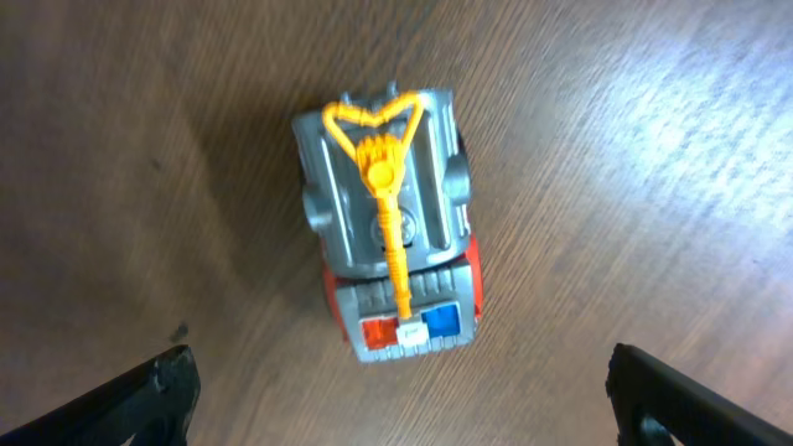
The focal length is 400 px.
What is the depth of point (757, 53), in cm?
16.9
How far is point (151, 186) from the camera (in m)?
0.176
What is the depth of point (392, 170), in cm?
10.1
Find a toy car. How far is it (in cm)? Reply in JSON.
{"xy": [384, 161], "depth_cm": 10.0}
